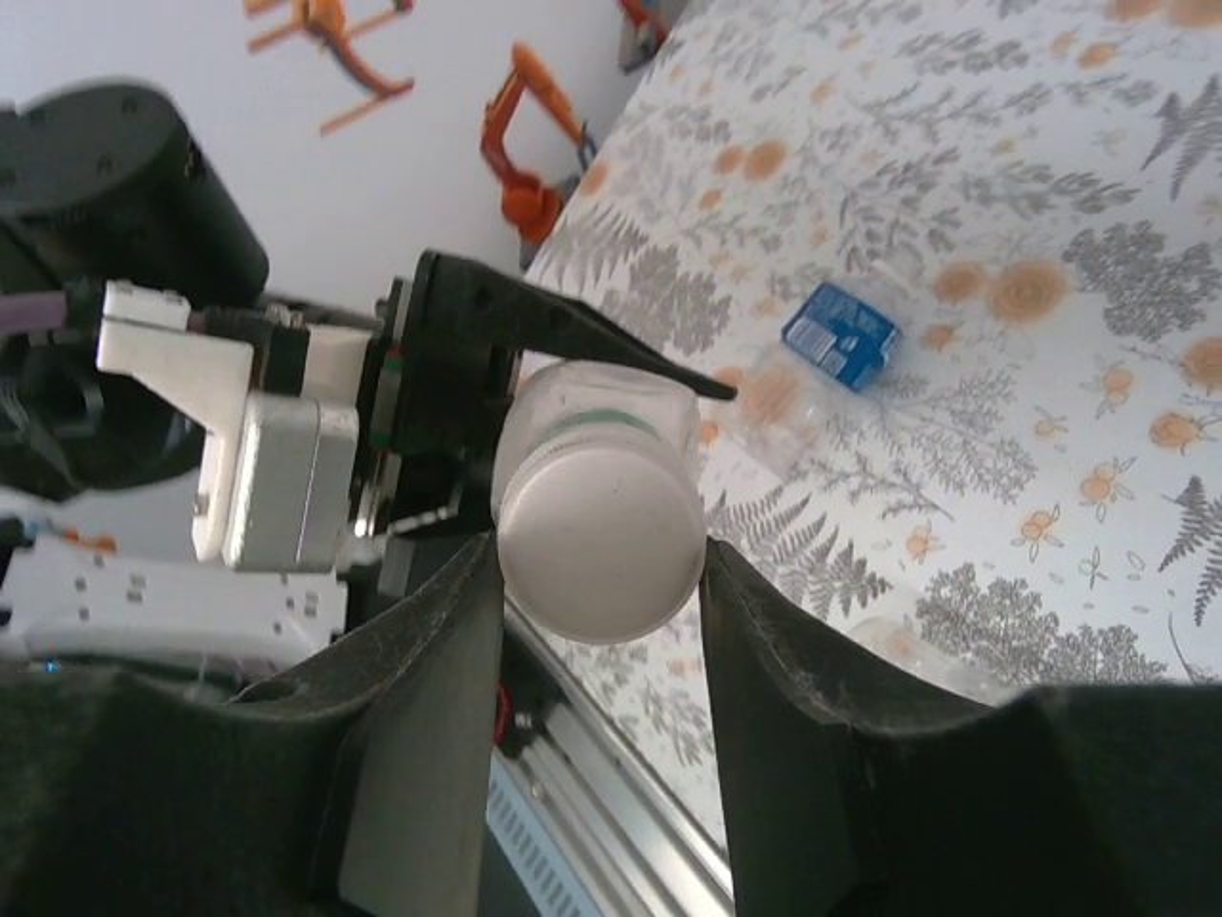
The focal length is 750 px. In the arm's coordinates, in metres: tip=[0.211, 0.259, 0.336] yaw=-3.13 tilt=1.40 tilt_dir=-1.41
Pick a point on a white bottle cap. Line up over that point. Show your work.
White bottle cap: pixel (598, 535)
Where the gripper would land: (605, 552)
Offset right in the image: about 0.007 m
Offset up in the image: about -0.002 m
Image right, in the arm's axes = (cos(yaw), sin(yaw)) = (cos(-3.13), sin(-3.13)) = (-1.000, -0.012)
Image up, in the arm's axes = (-sin(yaw), cos(yaw)) = (0.012, -1.000)
Move = offset right * image right + offset up * image up = 0.007 * (-1.000, -0.012) + (-0.002) * (0.012, -1.000) = (-0.007, 0.002) m
Target = tip + move = (0.211, 0.259) + (-0.007, 0.002) = (0.204, 0.261) m
Distance to move = sqrt((-0.007)^2 + 0.002^2) = 0.007 m
Lined up before the move (within 0.02 m)? 0.007 < 0.02, so yes
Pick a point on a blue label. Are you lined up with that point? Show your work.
Blue label: pixel (841, 339)
Where the gripper would land: (605, 552)
Offset right in the image: about -0.041 m (as if seen from straight overhead; perspective puts the point's pixel right of the landing spot)
Offset up in the image: about 0.216 m
Image right, in the arm's axes = (cos(yaw), sin(yaw)) = (cos(-3.13), sin(-3.13)) = (-1.000, -0.012)
Image up, in the arm's axes = (-sin(yaw), cos(yaw)) = (0.012, -1.000)
Move = offset right * image right + offset up * image up = -0.041 * (-1.000, -0.012) + 0.216 * (0.012, -1.000) = (0.044, -0.216) m
Target = tip + move = (0.211, 0.259) + (0.044, -0.216) = (0.255, 0.043) m
Distance to move = sqrt(0.044^2 + (-0.216)^2) = 0.220 m
Lined up (within 0.02 m)? 0.220 >= 0.02, so no
